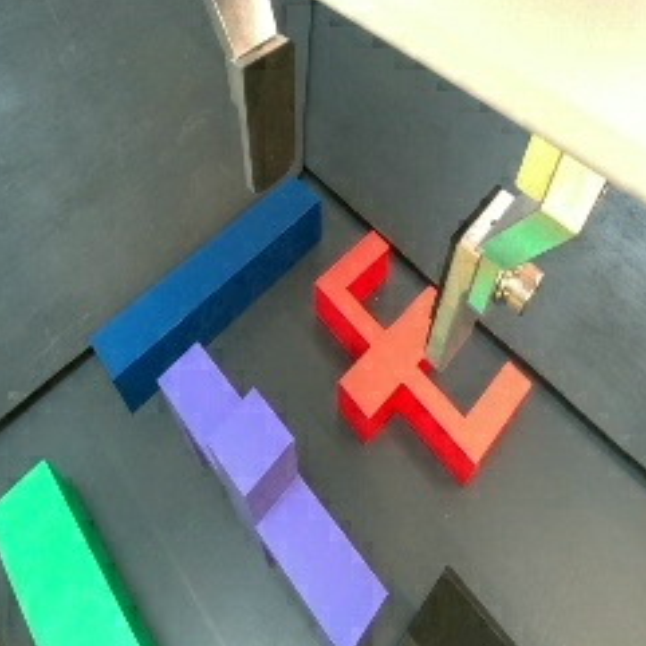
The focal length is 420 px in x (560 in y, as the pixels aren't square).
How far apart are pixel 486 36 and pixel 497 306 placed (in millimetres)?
298

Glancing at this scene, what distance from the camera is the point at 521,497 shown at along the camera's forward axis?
0.284 m

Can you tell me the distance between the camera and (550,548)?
268 mm

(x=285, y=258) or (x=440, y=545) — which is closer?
(x=440, y=545)

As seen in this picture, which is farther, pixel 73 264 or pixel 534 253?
pixel 73 264

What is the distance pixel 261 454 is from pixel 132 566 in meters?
0.137

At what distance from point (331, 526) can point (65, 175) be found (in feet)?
0.915

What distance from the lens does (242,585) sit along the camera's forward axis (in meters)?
0.259

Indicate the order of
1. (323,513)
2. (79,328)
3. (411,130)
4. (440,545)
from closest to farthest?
(323,513)
(440,545)
(79,328)
(411,130)

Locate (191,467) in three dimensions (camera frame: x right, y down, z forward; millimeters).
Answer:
(-93, 77, 294)

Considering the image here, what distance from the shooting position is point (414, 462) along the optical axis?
29.6cm

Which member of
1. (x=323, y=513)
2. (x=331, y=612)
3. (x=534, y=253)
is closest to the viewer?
(x=534, y=253)

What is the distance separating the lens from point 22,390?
307mm

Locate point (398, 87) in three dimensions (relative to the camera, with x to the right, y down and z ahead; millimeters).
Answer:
(68, -159, 378)

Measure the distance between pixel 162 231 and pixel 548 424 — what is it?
32.9cm

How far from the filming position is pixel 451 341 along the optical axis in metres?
0.142

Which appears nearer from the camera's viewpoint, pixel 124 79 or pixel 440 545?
pixel 440 545

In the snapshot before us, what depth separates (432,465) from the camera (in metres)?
0.295

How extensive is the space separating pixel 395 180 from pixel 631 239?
0.183m

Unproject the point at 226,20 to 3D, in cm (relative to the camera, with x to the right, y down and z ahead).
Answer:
(-3.4, -8.1, 14.9)

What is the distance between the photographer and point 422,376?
0.962 ft

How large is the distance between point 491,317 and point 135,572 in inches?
11.54

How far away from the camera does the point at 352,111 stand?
1.328 feet
